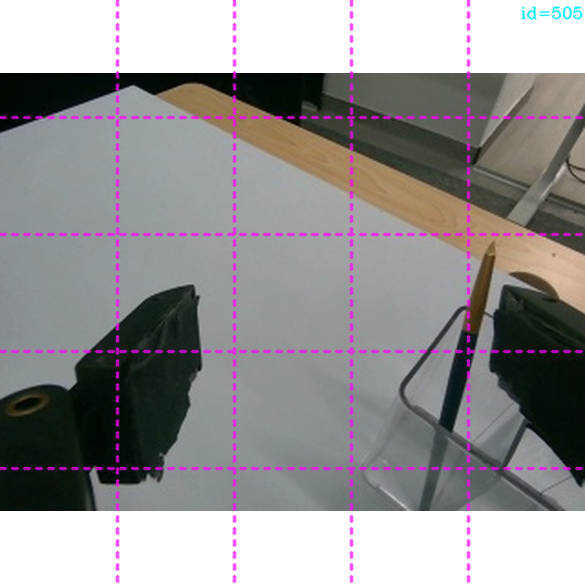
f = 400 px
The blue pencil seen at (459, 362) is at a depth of 17.6 centimeters.
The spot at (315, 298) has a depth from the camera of 30.8 centimeters.
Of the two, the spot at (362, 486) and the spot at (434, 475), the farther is the spot at (362, 486).
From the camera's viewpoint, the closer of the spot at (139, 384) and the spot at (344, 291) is the spot at (139, 384).
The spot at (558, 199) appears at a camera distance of 148.9 centimeters.
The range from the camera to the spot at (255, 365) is 26.9 centimeters.
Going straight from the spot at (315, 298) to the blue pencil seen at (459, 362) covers 14.7 centimeters.
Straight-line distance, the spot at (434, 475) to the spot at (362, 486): 6.6 centimeters.
